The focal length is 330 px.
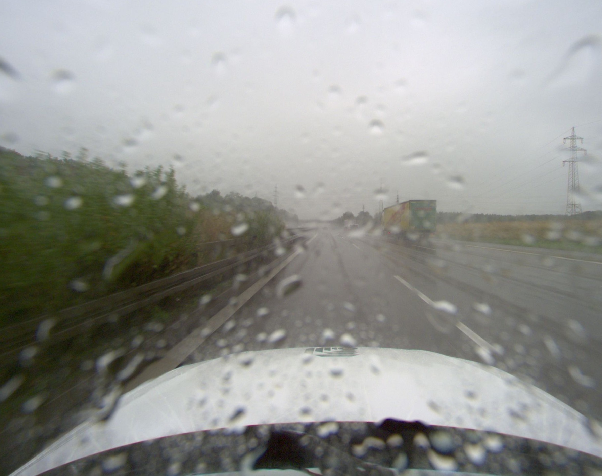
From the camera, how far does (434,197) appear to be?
93.1ft

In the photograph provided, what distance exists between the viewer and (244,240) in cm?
1087

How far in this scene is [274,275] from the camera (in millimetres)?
10411

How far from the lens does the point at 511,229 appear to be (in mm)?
31547

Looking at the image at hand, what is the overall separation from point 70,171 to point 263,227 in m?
8.45

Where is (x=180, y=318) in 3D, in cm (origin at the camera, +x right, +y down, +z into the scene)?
(-177, 117, 507)

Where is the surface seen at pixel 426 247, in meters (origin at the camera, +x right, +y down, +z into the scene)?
(11.44, 0.79, 28.68)

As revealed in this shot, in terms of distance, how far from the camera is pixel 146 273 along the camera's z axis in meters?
4.50

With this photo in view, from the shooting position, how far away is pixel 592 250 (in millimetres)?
16475

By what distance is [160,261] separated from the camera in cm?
452

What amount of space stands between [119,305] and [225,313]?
208cm

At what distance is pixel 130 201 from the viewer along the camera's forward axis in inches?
179

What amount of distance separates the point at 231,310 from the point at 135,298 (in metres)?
2.12

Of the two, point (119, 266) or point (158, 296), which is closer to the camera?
point (119, 266)

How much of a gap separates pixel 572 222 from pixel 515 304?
90.8ft

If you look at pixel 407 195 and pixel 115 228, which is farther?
pixel 407 195

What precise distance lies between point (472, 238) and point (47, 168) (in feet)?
114

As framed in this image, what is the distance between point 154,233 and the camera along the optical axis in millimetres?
4421

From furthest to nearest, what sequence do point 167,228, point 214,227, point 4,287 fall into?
point 214,227 > point 167,228 > point 4,287

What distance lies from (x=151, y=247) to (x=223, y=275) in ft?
12.1

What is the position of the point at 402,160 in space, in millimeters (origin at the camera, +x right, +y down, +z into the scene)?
(9223, -6937, 28558)

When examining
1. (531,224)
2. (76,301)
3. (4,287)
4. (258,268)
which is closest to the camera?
(4,287)

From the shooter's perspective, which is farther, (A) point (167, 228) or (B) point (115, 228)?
(A) point (167, 228)
